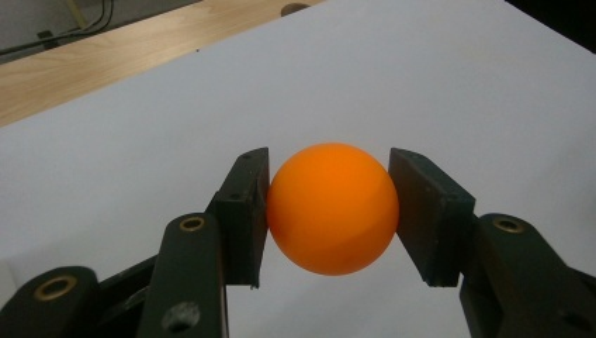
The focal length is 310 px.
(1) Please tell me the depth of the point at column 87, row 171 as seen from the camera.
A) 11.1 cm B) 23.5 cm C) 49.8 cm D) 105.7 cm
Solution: B
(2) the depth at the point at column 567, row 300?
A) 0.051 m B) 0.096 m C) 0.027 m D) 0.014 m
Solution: A
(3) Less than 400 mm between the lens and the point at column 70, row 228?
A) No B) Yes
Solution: B
